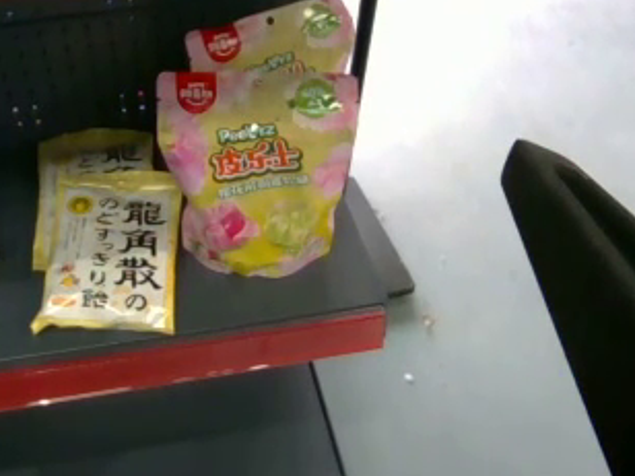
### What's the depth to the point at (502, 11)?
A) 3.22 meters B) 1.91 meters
B

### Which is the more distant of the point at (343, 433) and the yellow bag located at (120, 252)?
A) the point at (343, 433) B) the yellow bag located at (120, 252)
A

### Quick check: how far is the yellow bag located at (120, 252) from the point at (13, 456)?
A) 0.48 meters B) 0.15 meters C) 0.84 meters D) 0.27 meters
A

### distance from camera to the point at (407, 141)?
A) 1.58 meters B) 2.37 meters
A

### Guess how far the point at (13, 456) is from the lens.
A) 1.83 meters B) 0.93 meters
B

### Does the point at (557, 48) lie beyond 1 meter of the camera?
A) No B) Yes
B

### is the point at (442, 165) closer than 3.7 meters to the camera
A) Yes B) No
A

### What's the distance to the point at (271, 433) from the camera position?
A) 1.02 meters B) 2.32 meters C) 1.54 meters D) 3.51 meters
A

